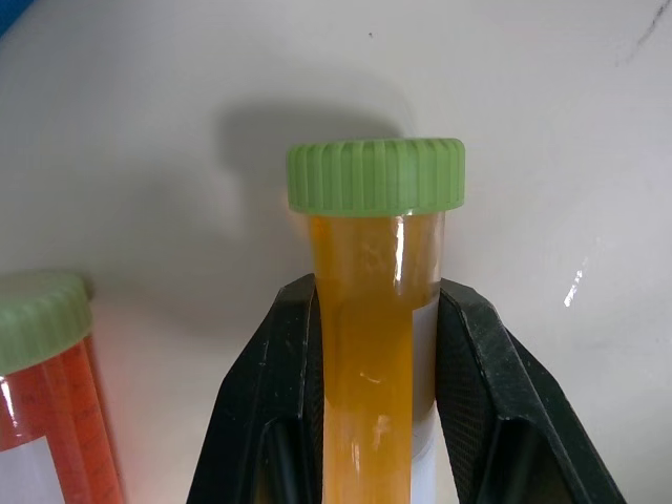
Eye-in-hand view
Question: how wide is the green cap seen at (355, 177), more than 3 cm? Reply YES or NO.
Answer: NO

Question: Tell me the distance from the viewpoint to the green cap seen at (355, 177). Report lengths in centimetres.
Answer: Close to 7.1 cm.

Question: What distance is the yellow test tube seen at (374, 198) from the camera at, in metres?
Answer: 0.071 m.

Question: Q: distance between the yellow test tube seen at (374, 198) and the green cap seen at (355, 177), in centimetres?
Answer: Around 0.5 cm, point to point.

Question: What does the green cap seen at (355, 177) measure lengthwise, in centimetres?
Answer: I'd say 3.4 cm.

